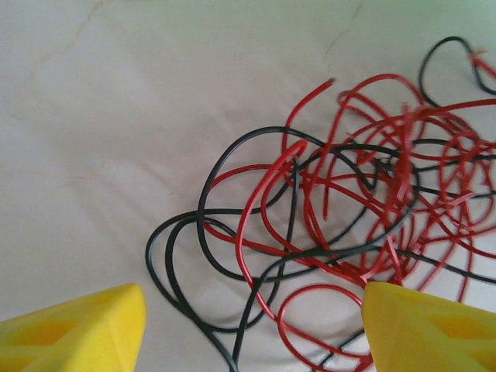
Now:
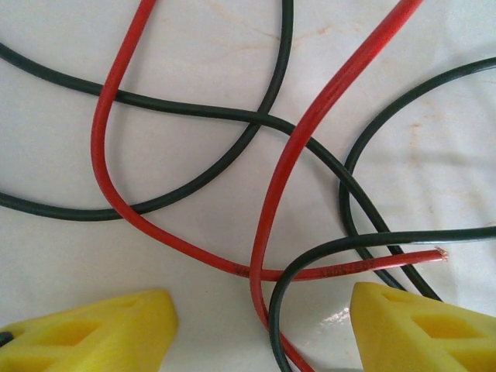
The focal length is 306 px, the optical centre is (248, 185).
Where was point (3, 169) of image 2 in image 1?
out of view
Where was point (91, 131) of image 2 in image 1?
out of view
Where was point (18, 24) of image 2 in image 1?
out of view
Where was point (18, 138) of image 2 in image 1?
out of view
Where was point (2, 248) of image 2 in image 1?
out of view
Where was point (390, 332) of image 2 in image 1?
on the gripper
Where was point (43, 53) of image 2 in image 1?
out of view
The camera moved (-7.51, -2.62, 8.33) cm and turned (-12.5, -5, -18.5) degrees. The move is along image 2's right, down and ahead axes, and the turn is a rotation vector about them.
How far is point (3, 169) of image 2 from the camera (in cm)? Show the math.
In image 1: out of view, so can't triangulate
Depth by eye ~ 7.8 cm
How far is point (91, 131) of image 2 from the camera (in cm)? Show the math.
In image 1: out of view, so can't triangulate
Depth by eye ~ 7.8 cm
